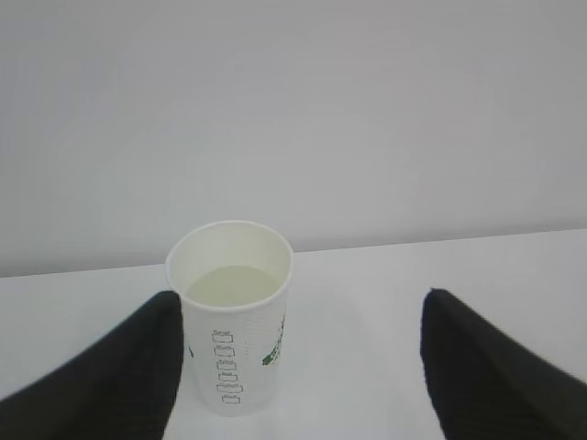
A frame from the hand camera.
Out of pixel 180,171 and the paper cup at 233,340, which is closer in?
Between the paper cup at 233,340 and pixel 180,171, the nearer to the camera turns out to be the paper cup at 233,340.
distance camera pixel 61,103
Judging by eye, pixel 61,103 is 371 millimetres from the camera.
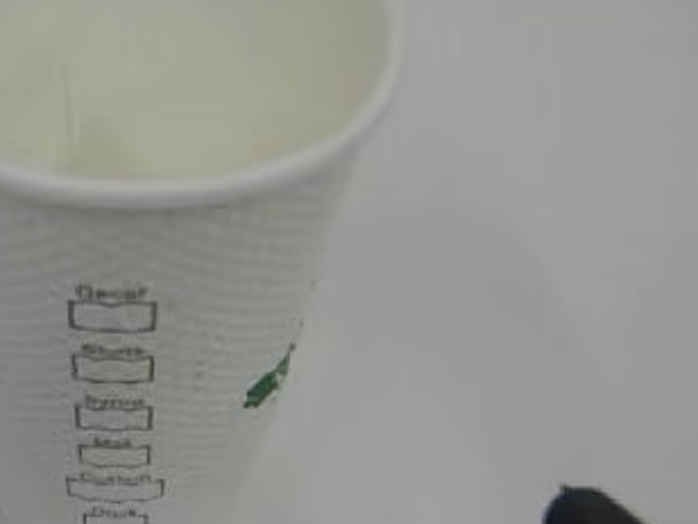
Out of pixel 325,425 and the cup at 118,207, which is closer in?
Between the cup at 118,207 and pixel 325,425, the nearer to the camera turns out to be the cup at 118,207.
distance camera pixel 352,41
Judging by eye, pixel 352,41 is 177 millimetres from the camera.
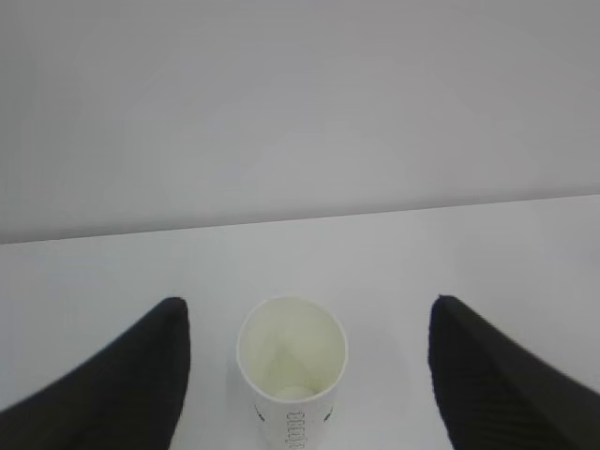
Out of the cup at 292,371 and pixel 272,259, which is closer in?
Between pixel 272,259 and the cup at 292,371, the nearer to the camera turns out to be the cup at 292,371.
distance camera pixel 334,161
Judging by eye, pixel 334,161 is 589 millimetres from the camera.
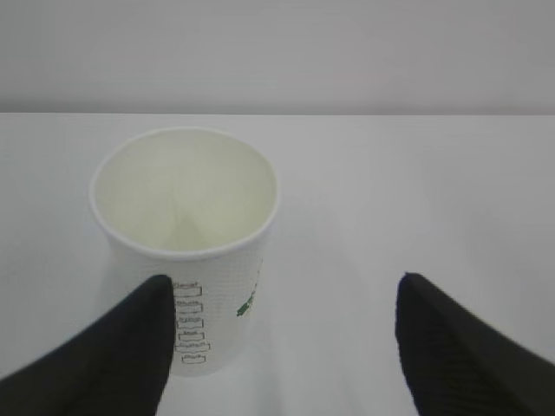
Out of the cup at 187,242 and pixel 193,263, which is closer in?
Between pixel 193,263 and the cup at 187,242, the nearer to the camera turns out to be pixel 193,263.
distance camera pixel 15,208
Judging by eye, pixel 15,208 is 336 millimetres from the camera.
